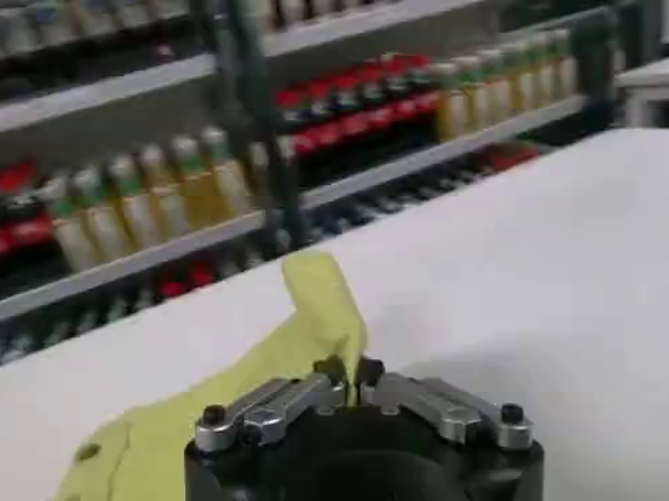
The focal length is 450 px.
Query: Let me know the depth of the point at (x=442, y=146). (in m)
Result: 1.177m from the camera.
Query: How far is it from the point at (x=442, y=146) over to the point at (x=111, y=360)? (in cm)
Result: I'd say 96.9cm.
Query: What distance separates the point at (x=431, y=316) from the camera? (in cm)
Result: About 38.5cm.
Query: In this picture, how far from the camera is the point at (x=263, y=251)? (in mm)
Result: Looks like 1238mm.
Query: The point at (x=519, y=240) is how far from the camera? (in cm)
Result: Approximately 47.9cm.
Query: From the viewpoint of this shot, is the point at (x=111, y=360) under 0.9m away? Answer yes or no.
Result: Yes.
